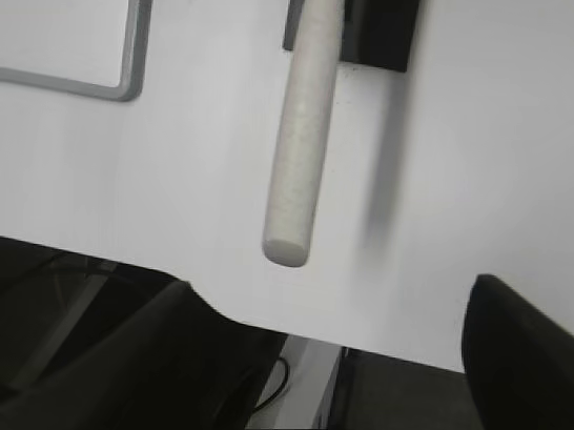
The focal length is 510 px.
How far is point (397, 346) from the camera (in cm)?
35.3
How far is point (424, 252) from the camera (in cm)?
34.0
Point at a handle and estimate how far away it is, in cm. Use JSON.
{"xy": [309, 91], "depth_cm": 18.4}
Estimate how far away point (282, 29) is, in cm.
32.5
